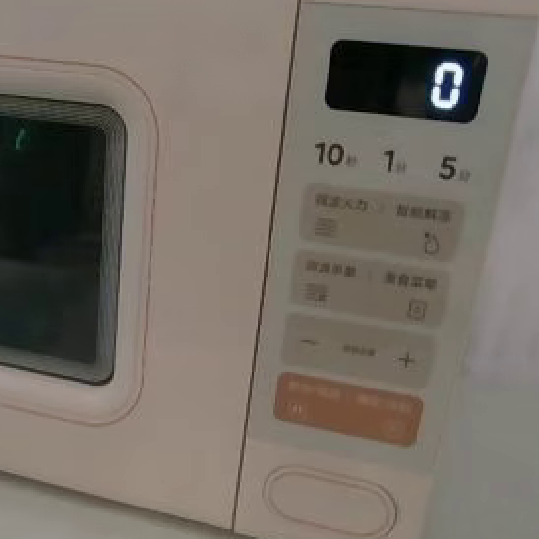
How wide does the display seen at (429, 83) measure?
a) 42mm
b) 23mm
b)
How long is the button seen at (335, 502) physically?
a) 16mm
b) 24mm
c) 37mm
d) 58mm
d)
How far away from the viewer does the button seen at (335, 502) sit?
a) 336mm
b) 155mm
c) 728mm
a)
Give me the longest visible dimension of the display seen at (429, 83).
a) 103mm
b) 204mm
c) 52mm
c)
